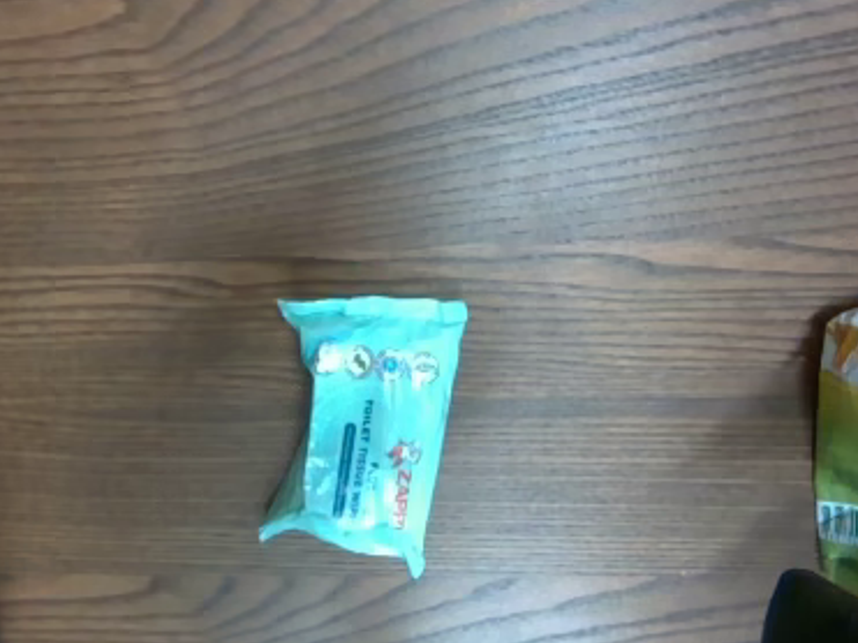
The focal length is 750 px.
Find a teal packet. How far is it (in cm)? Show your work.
Location: (380, 343)
Endpoints: (351, 550), (374, 297)
Apparent span = √((374 − 351)² + (550 − 297)²) = 254 px
Actual span ≈ 11.8 cm
Distance = focal length × actual span ÷ apparent span = 750 × 11.8 ÷ 254 = 34.8 cm
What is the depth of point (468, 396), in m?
0.358
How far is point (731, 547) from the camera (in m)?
0.360
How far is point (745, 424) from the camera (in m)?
0.349
